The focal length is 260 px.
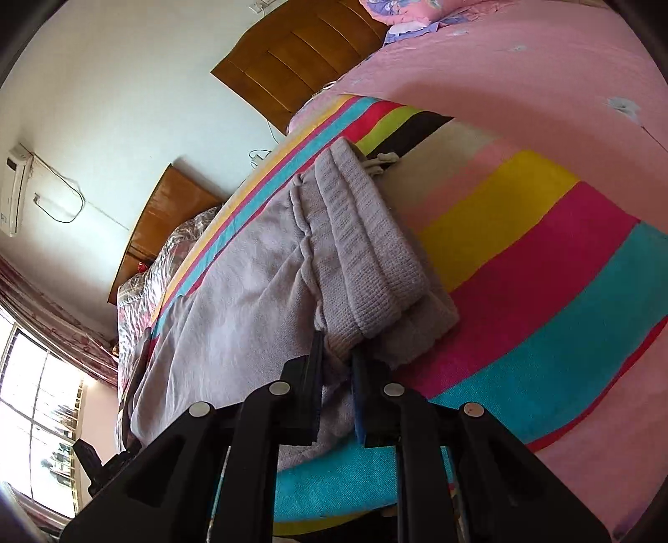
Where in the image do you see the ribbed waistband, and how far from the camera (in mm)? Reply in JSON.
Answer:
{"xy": [368, 258], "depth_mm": 123}

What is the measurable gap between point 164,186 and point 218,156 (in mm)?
421

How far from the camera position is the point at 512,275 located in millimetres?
103

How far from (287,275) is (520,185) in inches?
6.12

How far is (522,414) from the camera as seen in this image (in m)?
0.074

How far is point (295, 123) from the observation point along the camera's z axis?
99.6 centimetres

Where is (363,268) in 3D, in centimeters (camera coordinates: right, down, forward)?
(1.3, -0.4, 12.1)

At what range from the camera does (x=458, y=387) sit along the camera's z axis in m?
0.099

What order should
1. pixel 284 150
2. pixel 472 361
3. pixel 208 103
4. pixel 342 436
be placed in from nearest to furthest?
pixel 472 361
pixel 342 436
pixel 284 150
pixel 208 103

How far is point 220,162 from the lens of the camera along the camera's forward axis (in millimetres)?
1424

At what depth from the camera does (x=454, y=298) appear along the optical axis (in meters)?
0.121

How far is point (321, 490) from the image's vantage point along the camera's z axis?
110 millimetres

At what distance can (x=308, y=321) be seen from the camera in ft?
0.435

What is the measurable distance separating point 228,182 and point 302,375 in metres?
1.735

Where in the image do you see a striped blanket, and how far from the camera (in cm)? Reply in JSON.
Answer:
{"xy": [543, 258], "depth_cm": 9.5}

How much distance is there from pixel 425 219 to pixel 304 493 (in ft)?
0.615

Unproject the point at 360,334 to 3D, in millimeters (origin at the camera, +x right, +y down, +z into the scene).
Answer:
(10, 25, 110)

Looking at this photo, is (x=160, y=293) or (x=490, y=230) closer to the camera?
(x=490, y=230)

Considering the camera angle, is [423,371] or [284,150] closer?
[423,371]
